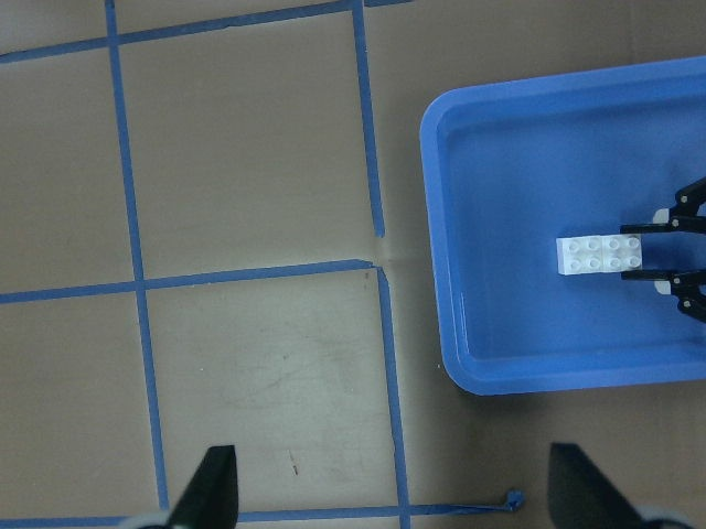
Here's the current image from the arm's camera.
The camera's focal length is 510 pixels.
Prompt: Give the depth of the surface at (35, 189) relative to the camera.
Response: 50.9 centimeters.

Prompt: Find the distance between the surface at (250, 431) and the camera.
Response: 49.6 centimeters.

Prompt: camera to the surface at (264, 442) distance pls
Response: 49.5 centimeters.

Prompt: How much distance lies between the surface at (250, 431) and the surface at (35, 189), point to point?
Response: 32.2 centimeters.

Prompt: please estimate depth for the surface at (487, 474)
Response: 47.3 centimeters.

